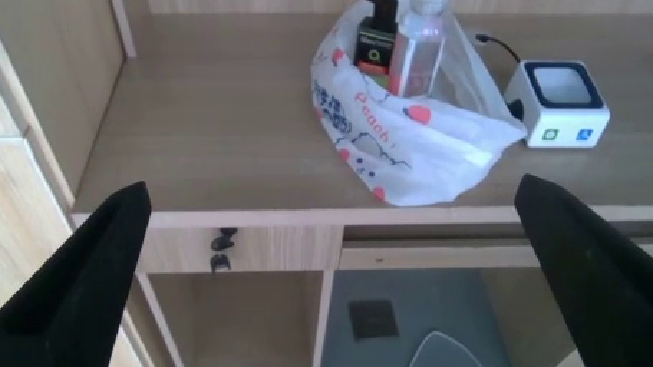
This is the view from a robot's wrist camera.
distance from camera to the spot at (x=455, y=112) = 50.0 centimeters
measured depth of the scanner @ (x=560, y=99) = 60.9 centimeters
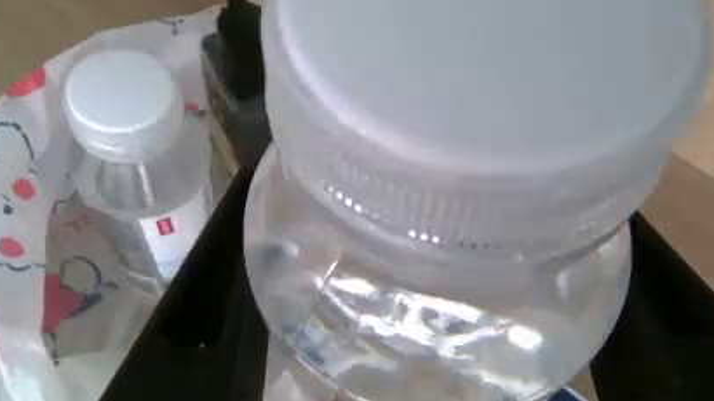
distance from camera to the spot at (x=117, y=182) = 23.1 centimeters
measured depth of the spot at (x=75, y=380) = 25.8 centimeters
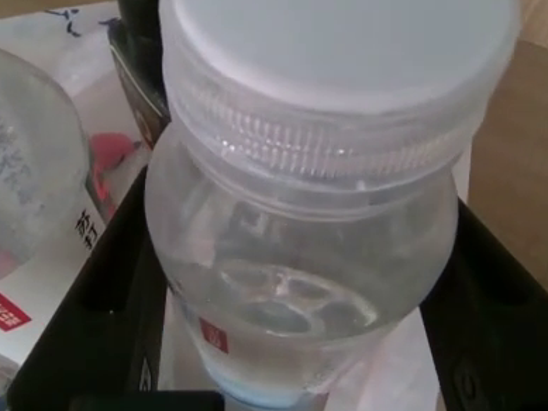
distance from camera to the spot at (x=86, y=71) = 21.7 centimeters
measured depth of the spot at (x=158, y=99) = 17.1 centimeters
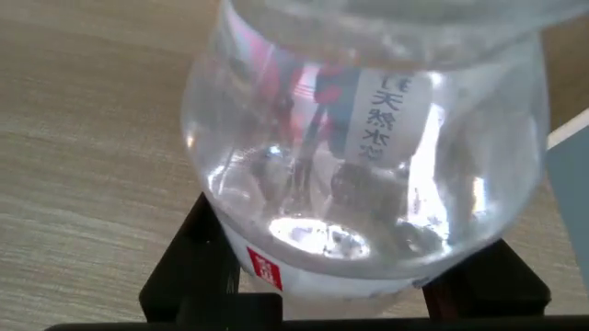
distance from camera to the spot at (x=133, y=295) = 17.0 centimeters
